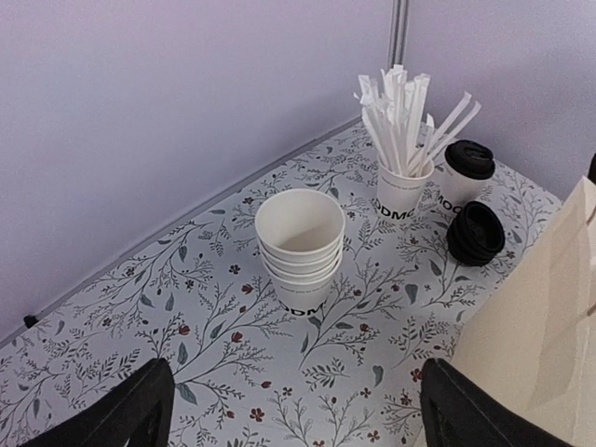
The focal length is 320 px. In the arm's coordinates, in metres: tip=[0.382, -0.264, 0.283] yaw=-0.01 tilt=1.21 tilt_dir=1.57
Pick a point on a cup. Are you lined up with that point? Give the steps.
Cup: pixel (398, 191)
Going straight down, the gripper lands at: (299, 439)
Offset right in the image ~ 0.147 m
Offset up in the image ~ 0.314 m
Image right, in the arm's axes = (cos(yaw), sin(yaw)) = (cos(-0.01), sin(-0.01)) = (1.000, -0.010)
Image up, in the arm's axes = (-sin(yaw), cos(yaw)) = (0.010, 1.000)
Move = offset right * image right + offset up * image up = 0.147 * (1.000, -0.010) + 0.314 * (0.010, 1.000) = (0.150, 0.313) m
Goal = tip + move = (0.382, -0.264) + (0.150, 0.313) = (0.532, 0.049) m
Length of the move = sqrt(0.150**2 + 0.313**2) = 0.347 m
Lined up (within 0.02 m)? 0.347 >= 0.02, so no
